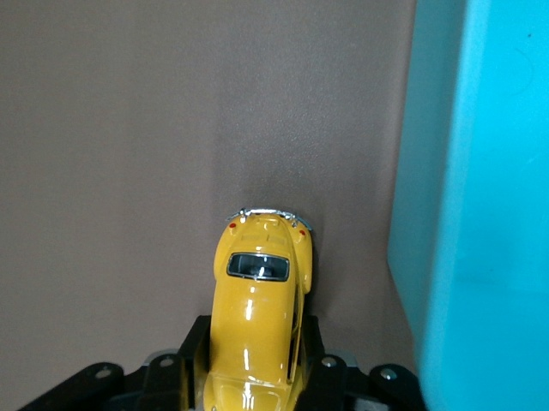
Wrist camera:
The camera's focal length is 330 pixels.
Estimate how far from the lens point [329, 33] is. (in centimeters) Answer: roughly 16 cm
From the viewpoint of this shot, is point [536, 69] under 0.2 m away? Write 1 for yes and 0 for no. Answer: 1
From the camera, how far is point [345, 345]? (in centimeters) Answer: roughly 16 cm
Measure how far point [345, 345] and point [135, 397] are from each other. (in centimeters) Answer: roughly 10 cm
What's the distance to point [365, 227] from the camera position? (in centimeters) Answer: roughly 16 cm
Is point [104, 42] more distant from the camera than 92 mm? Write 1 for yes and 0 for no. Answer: 1
